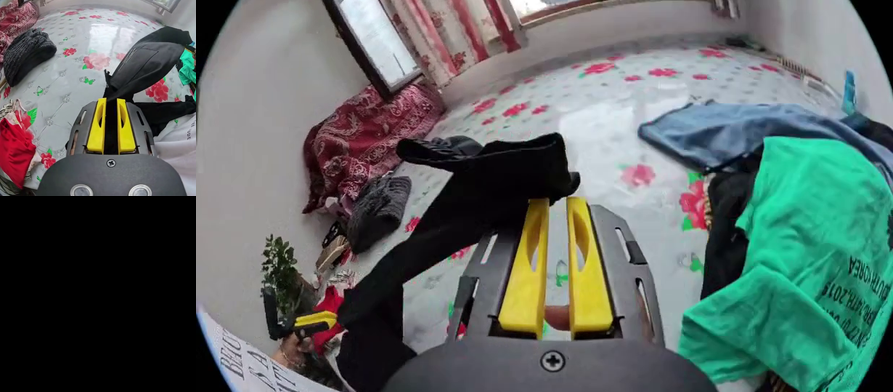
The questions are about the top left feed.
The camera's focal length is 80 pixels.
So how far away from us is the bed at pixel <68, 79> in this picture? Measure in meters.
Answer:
About 0.305 m
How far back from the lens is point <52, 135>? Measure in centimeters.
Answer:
About 23.3 cm
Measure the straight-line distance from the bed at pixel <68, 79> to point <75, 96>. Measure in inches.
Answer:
About 3.0 in
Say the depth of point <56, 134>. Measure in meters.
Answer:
About 0.236 m
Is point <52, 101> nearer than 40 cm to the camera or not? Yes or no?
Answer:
Yes
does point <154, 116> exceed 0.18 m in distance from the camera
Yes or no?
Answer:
Yes
